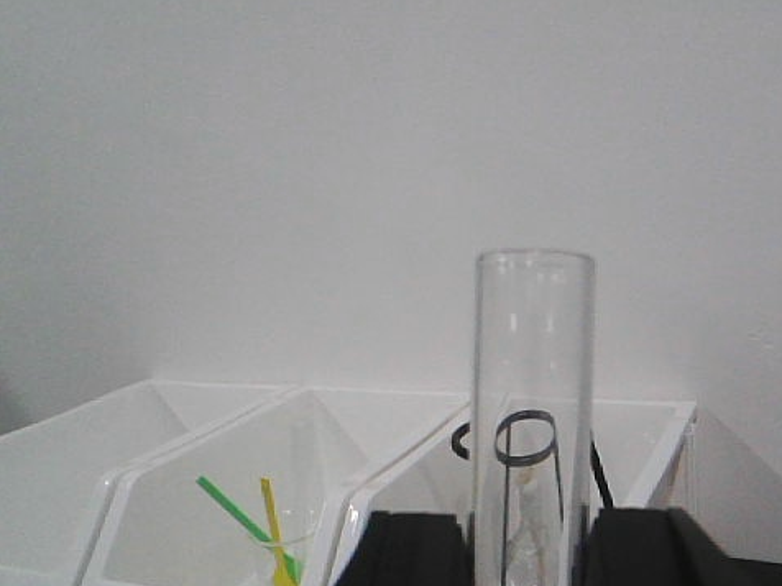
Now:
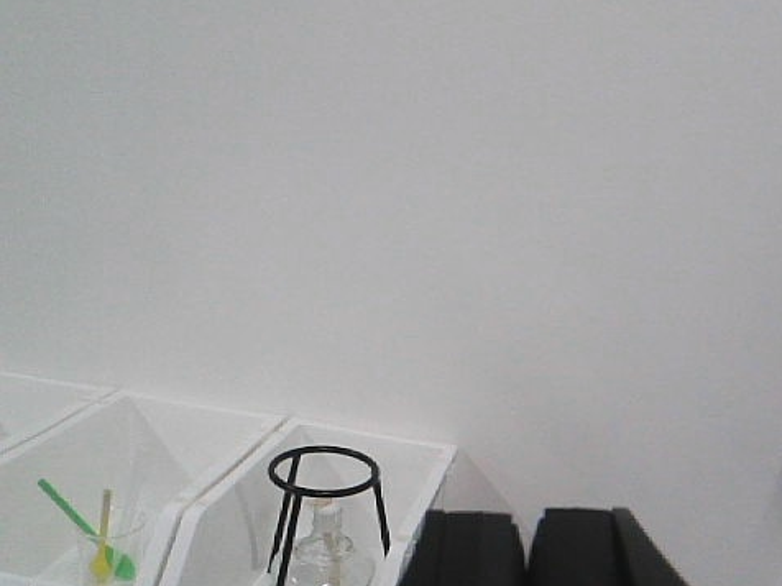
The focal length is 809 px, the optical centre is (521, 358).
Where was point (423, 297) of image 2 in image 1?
[624, 210]
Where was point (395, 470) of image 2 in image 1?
[616, 435]
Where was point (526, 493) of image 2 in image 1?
out of view
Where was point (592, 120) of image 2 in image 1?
out of view
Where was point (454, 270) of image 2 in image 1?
[660, 164]
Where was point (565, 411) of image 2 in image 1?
out of view
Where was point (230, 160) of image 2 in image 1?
[379, 88]
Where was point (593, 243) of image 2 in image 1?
out of view
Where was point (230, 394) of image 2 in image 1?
[417, 373]
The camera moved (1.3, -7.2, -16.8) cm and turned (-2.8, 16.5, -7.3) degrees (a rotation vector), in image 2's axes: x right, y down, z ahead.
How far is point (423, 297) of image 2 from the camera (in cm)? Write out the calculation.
In image 1: (624, 210)
Lens distortion: small
Without the rotation = (624, 210) rotated by (2.8, -16.5, 7.3) degrees = (411, 168)
Disparity in y = 168 - 297 = -129 px
Pixels from centre = 168 - 358 = -190 px
Depth = (focal length * move down - pixels from centre * move ahead) / disparity = (809 * (-7.2) - (-190) * (-16.8)) / (-129) = (-5824.8 - 3192) / (-129) = -9016.8 / (-129) = 69.9 cm
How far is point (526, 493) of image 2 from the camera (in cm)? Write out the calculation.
In image 1: out of view, so can't triangulate
Estimated depth ≈ 74.0 cm
